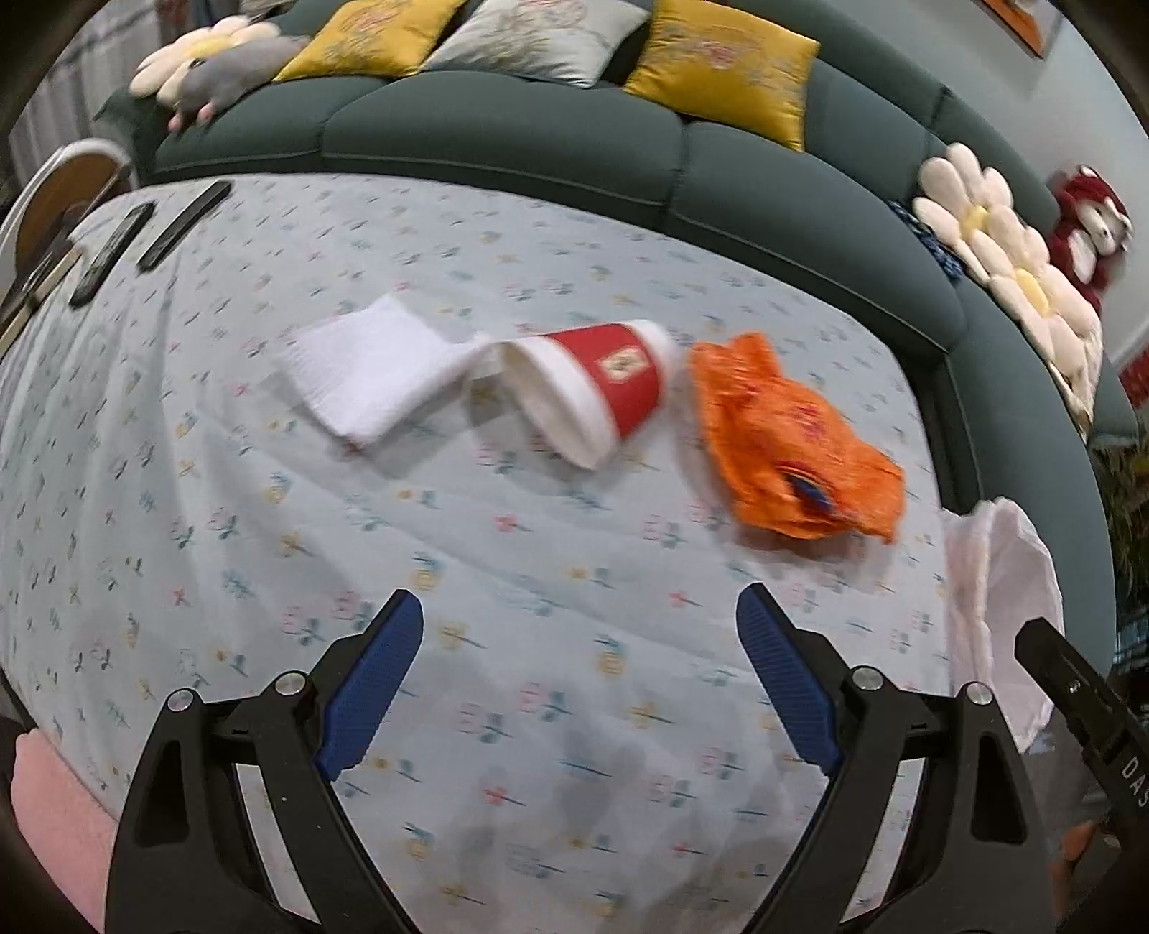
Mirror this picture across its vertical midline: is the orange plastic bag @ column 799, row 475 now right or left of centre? left
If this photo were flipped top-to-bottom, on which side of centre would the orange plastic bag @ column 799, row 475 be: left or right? right
